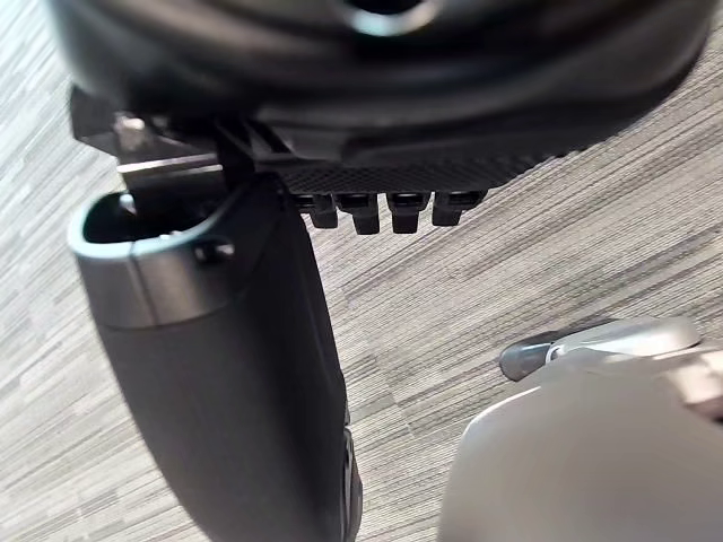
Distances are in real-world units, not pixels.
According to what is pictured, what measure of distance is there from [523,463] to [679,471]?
0.034 metres

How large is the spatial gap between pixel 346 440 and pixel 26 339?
1404 millimetres

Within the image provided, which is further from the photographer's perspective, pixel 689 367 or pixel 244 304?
pixel 689 367

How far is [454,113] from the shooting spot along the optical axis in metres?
0.045

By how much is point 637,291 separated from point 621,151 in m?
0.208

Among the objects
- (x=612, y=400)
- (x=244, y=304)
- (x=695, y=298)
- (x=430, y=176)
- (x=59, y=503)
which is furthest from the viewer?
(x=59, y=503)

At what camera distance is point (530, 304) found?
0.543 m

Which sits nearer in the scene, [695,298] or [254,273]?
[254,273]

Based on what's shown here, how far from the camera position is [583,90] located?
0.044m

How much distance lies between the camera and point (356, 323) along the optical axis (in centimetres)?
65.0

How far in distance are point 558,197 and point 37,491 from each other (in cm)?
153.2

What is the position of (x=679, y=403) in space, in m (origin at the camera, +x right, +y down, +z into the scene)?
(0.084, 0.035, 0.092)

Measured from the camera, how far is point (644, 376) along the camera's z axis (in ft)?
0.353

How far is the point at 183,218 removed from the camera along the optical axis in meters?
0.045

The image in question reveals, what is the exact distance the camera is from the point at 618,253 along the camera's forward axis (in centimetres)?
50.4

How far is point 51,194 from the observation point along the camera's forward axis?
101.4cm

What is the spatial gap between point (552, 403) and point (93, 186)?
121.5 centimetres

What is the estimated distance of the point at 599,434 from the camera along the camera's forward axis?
0.298ft

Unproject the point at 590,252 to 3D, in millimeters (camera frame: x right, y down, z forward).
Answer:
(333, -35, 516)

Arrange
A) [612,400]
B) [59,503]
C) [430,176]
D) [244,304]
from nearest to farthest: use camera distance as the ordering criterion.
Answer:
[244,304], [430,176], [612,400], [59,503]

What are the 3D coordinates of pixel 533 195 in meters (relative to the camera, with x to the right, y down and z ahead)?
(0.261, -0.127, 0.543)

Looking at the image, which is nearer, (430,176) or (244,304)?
(244,304)

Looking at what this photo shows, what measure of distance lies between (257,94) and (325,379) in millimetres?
47
